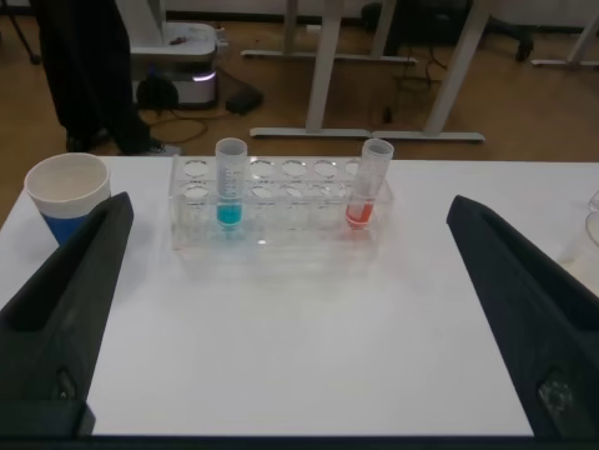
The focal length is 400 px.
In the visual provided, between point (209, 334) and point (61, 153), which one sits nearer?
point (209, 334)

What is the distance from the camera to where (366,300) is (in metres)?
0.427

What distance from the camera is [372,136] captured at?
1.997 meters

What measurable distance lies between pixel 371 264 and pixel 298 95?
195.5cm

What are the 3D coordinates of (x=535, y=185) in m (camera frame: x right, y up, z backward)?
(0.338, 0.057, -0.613)

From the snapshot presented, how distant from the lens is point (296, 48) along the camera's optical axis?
8.979 ft

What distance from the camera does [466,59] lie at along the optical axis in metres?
1.786

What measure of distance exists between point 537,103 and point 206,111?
1.954m

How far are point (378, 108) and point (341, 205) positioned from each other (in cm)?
194.2

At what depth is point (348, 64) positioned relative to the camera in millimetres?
2636

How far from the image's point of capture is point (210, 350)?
36.0cm

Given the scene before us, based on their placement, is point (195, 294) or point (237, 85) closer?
point (195, 294)

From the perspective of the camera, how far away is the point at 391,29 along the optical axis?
275.9cm

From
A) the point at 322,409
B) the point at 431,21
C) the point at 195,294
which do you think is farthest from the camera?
the point at 431,21

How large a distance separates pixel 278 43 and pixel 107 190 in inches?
107.11

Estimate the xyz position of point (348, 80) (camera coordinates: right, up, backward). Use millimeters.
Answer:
(291, 870, -2466)

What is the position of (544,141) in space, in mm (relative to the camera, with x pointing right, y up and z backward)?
(1262, 431, -2208)

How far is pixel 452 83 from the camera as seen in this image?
185.1 centimetres

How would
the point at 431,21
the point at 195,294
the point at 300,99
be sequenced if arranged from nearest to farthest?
the point at 195,294, the point at 300,99, the point at 431,21

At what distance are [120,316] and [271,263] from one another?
16.4cm

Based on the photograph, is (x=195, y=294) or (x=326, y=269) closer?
(x=195, y=294)

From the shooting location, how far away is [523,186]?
0.610 m

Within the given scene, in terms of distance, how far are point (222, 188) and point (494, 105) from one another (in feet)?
8.053
